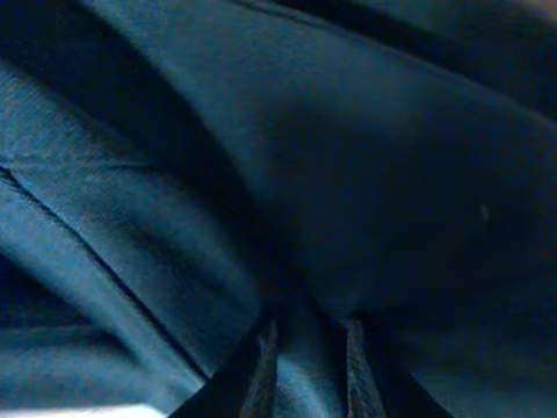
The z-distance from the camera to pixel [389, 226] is 9.7 cm.
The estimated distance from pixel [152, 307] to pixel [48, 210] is 3.7 cm.
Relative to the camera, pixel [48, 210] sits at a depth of 10.4 cm.
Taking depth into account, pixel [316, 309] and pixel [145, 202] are 5.3 cm apart.
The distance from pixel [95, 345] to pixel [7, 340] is 2.7 cm.
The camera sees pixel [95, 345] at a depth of 11.7 cm.
